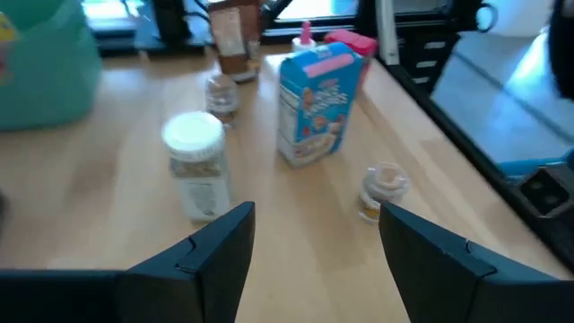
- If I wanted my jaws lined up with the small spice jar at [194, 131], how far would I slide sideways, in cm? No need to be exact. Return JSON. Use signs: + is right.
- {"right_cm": -8}
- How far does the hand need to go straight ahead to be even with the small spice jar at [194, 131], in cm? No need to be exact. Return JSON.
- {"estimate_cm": 12}
